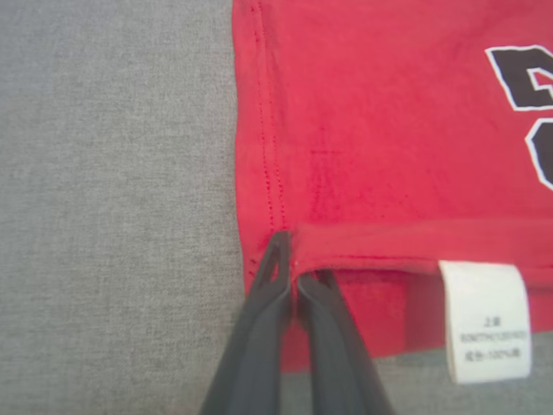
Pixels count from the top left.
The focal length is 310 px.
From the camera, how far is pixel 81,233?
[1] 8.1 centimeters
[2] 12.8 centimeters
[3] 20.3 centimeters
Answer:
[2] 12.8 centimeters
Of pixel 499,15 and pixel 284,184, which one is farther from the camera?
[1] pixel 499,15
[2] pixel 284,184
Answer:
[1] pixel 499,15
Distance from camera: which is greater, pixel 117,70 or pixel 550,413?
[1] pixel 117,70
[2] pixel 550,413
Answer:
[1] pixel 117,70
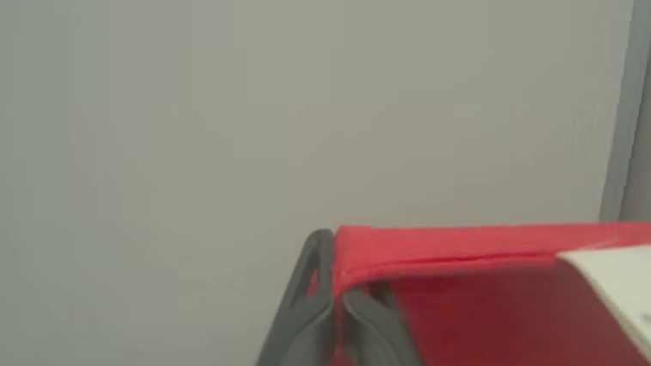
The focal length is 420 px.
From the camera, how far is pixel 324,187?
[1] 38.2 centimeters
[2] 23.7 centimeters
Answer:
[1] 38.2 centimeters
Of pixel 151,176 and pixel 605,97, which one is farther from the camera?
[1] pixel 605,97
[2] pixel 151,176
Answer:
[1] pixel 605,97
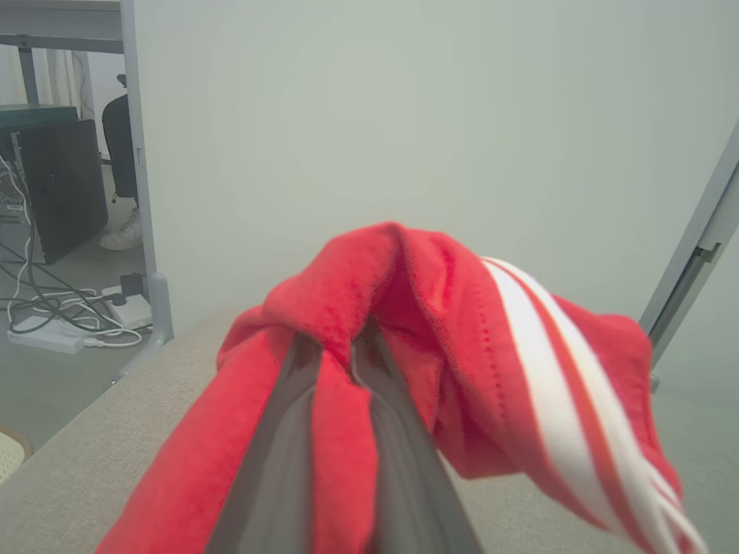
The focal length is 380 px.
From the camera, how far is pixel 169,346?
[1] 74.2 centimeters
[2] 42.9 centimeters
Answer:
[2] 42.9 centimeters
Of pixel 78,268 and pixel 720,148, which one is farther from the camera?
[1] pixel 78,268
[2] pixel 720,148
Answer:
[1] pixel 78,268
